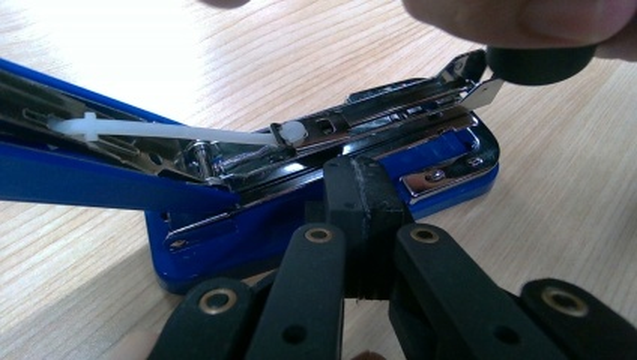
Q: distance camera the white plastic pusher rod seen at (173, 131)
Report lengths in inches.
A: 3.1 in
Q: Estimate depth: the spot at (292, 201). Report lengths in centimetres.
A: 10.1 cm
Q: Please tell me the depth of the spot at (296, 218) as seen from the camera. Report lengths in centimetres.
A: 10.2 cm
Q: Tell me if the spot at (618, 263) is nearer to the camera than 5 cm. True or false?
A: false
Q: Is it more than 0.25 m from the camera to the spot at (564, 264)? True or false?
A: false
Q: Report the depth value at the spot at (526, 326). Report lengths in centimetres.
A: 4.2 cm
